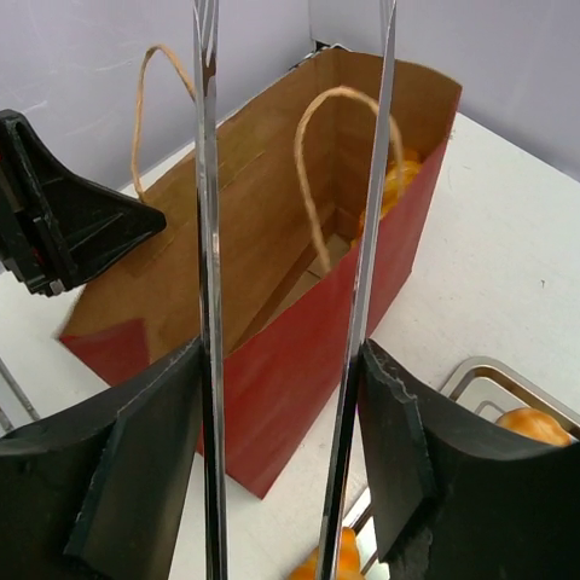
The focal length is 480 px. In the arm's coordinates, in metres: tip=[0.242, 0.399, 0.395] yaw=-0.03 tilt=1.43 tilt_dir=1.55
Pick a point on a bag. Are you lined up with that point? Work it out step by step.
Bag: pixel (289, 393)
Where the gripper would land if lowered straight down: (320, 508)
Gap right in the image ≈ -0.018 m
Gap up in the image ≈ 0.060 m
Image right, in the arm's axes = (cos(yaw), sin(yaw)) = (cos(-0.03), sin(-0.03)) = (1.000, -0.030)
Image up, in the arm's axes = (-sin(yaw), cos(yaw)) = (0.030, 1.000)
Move = gap right · image right + gap up · image up = -0.018 · (1.000, -0.030) + 0.060 · (0.030, 1.000) = (-0.016, 0.061) m
Goal = tip + move = (0.242, 0.399) + (-0.016, 0.061) = (0.226, 0.460) m
Distance to move = √((-0.016)² + 0.061²) = 0.063 m
Lined up (within 0.02 m)? 0.063 ≥ 0.02, so no
